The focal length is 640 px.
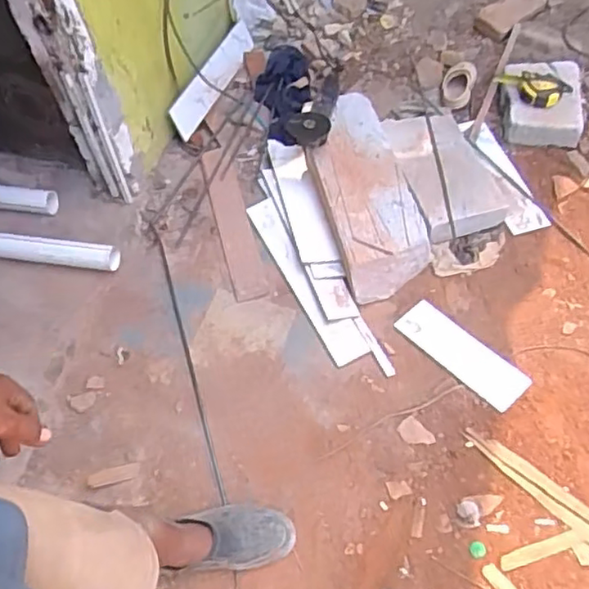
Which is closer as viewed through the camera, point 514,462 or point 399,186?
point 514,462

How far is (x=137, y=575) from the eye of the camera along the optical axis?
0.691 metres

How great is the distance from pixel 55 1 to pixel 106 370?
74.0cm

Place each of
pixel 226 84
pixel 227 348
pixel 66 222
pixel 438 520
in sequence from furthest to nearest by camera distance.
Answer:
pixel 226 84 > pixel 66 222 > pixel 227 348 > pixel 438 520

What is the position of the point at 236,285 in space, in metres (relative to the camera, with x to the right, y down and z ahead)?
(-0.136, -0.020, 1.478)

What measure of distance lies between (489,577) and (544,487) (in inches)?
7.74

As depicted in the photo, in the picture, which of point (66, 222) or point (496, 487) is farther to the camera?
point (66, 222)

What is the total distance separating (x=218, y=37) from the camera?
70.76 inches

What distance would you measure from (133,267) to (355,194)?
1.815ft

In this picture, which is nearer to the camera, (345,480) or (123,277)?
(345,480)

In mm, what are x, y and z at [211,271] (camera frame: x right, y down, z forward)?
(-196, -55, 1501)

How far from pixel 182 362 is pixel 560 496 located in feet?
2.620

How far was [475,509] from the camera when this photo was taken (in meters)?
1.177

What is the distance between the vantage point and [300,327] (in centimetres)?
141.0

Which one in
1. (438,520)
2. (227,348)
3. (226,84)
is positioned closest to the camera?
(438,520)

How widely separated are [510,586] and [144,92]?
4.332ft

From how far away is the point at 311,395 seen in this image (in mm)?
1329

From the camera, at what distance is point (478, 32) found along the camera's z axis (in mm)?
1867

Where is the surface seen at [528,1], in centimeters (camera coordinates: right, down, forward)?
(69.7, -87.5, 189.5)

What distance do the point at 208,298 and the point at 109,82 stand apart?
52.6 cm

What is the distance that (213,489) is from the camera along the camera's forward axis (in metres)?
1.217

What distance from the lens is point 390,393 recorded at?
1.322 metres

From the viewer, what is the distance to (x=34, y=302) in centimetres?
146.7
